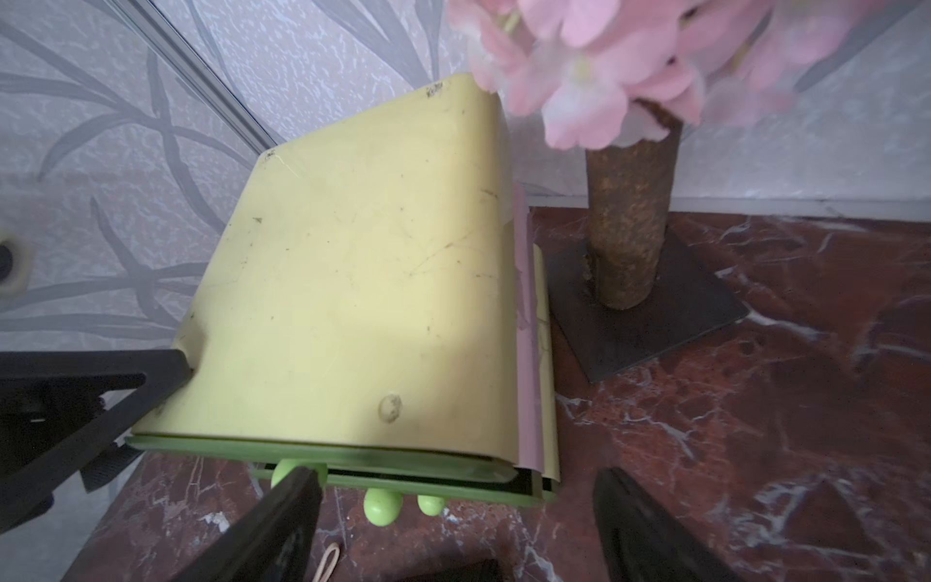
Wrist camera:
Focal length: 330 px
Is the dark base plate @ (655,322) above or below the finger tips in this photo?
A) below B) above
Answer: B) above
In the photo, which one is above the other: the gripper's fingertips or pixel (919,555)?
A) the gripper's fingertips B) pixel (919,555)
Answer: A) the gripper's fingertips
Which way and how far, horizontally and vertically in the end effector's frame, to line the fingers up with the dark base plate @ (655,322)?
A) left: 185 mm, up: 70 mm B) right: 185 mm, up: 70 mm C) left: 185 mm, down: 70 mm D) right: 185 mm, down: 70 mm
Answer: D) right: 185 mm, down: 70 mm
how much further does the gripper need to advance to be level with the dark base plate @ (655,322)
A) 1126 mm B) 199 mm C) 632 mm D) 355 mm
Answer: B) 199 mm
